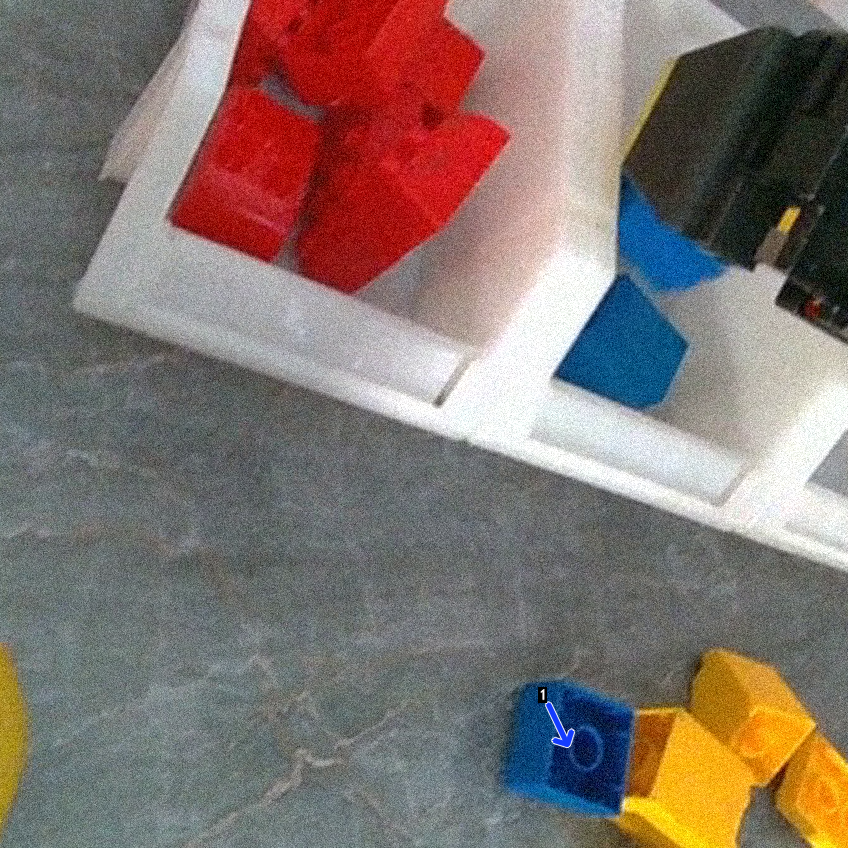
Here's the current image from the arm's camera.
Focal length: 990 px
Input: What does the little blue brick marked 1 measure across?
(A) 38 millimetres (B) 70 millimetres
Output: A
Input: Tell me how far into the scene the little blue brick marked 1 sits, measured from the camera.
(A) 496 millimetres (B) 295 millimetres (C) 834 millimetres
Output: B
